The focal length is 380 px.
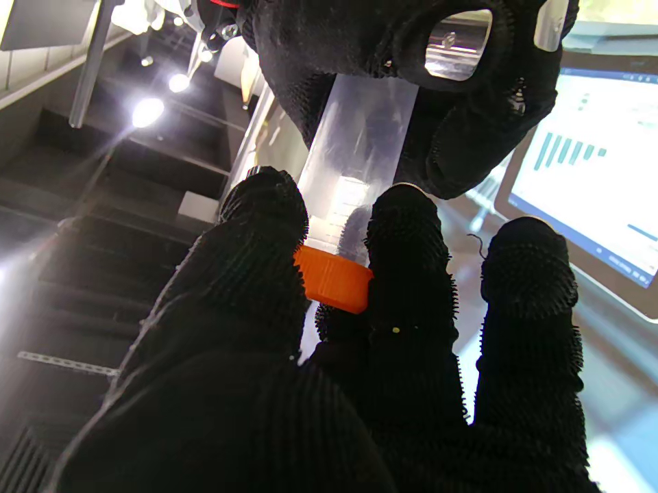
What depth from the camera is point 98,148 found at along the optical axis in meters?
4.406

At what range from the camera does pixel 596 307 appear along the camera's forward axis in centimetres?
59.2

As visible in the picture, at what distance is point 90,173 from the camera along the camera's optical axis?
13.864 ft

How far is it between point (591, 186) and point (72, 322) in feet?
10.969

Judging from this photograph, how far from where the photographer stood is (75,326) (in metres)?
2.827

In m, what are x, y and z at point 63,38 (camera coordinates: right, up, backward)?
(-0.758, 0.594, -1.055)

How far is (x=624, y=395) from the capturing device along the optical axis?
1.719ft

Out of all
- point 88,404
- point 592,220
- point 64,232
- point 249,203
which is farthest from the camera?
point 64,232

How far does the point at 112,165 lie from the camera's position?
4519 millimetres

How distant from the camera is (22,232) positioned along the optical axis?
10.633 feet

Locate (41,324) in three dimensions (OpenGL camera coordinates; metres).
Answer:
(-2.098, -0.566, -2.719)

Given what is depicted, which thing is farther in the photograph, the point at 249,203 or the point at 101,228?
the point at 101,228

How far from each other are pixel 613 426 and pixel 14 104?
16.374 ft

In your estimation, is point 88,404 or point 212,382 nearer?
point 212,382

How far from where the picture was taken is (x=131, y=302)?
3323 millimetres

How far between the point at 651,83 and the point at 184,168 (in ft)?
15.281

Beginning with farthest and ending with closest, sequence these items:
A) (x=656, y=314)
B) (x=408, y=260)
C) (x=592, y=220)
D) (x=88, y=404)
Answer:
(x=88, y=404) > (x=592, y=220) > (x=656, y=314) > (x=408, y=260)

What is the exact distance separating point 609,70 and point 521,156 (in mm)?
209

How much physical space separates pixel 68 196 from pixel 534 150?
14.055 ft

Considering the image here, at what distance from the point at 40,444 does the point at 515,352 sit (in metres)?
2.371

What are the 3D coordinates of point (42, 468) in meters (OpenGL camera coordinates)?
(-1.307, -1.012, -1.692)

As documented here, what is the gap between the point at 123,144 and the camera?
4.440 m

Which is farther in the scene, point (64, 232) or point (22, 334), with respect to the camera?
point (64, 232)
